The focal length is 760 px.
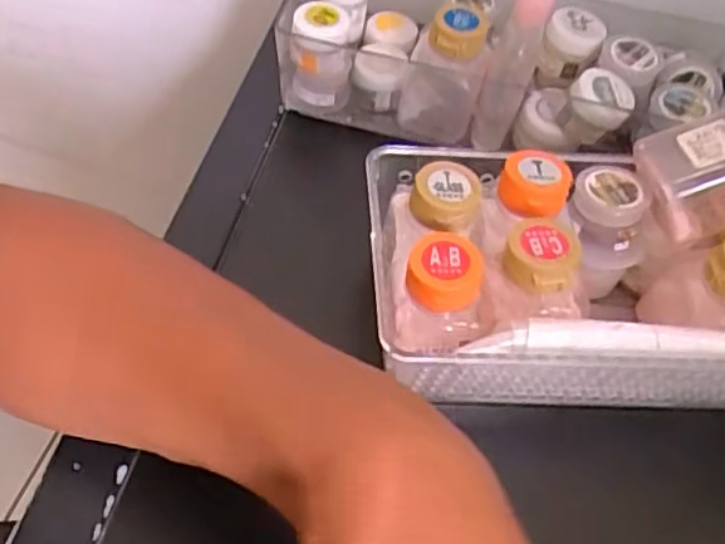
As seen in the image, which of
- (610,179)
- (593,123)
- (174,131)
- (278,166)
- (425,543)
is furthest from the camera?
(174,131)

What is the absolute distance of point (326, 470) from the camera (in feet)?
0.64

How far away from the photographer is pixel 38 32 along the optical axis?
0.69 m

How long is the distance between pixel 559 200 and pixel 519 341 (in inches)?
2.70

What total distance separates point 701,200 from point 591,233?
0.156 feet

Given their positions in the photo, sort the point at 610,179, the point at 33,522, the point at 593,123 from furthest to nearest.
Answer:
1. the point at 593,123
2. the point at 610,179
3. the point at 33,522

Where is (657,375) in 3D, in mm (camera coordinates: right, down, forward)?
(117, 41, 319)

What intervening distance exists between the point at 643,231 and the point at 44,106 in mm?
645

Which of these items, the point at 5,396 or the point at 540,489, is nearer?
the point at 5,396

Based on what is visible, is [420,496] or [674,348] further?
[674,348]

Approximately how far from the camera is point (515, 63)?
1.275 ft

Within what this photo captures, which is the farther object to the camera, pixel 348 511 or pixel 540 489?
pixel 540 489

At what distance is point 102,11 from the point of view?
644 millimetres

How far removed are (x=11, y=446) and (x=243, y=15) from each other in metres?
0.70

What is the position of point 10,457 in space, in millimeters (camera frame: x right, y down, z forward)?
(-476, 251, 999)

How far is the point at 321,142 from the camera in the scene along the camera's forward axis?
1.514ft

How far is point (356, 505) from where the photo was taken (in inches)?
7.26

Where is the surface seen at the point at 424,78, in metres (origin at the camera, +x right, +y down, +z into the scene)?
(0.033, -0.106, 0.412)

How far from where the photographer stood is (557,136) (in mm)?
408

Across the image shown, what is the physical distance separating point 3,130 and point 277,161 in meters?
0.49

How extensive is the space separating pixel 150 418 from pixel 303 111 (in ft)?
0.80

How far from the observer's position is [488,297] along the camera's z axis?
1.051ft

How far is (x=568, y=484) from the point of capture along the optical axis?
40.7cm
